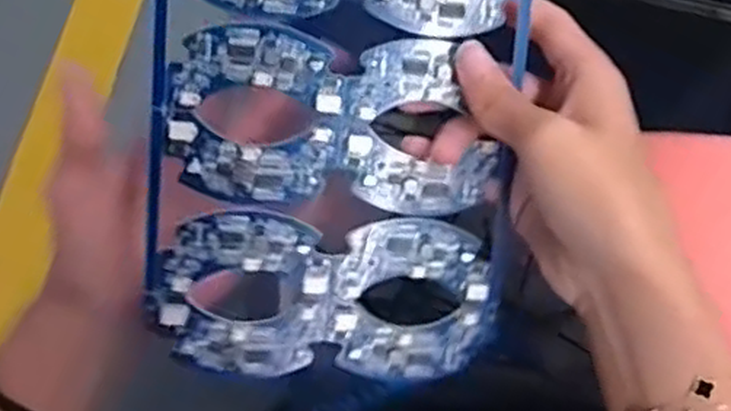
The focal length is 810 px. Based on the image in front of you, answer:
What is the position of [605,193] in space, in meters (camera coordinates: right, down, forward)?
(0.079, -0.004, 0.263)

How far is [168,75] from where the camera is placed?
0.303m

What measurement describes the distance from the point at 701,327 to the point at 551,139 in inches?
3.08

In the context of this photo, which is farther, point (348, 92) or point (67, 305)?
point (67, 305)

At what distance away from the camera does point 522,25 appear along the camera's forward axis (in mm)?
312

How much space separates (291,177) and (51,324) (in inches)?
4.98

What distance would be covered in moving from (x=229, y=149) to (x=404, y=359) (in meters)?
0.109

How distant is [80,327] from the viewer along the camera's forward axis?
1.166 ft

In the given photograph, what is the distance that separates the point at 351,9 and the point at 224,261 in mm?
107

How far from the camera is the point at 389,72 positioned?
1.019 feet

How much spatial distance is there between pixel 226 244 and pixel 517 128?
0.119 meters

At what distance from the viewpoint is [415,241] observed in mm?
322

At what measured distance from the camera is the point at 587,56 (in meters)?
0.298

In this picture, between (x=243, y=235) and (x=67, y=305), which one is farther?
(x=67, y=305)

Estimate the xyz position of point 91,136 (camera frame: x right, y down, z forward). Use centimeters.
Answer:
(-10.7, -2.7, 33.0)

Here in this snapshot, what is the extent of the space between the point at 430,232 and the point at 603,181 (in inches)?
3.25

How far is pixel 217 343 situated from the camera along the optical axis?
0.323m

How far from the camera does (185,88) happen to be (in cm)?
30.3

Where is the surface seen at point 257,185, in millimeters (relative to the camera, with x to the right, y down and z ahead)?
(-40, -8, 313)

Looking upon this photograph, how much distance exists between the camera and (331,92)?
0.309 meters
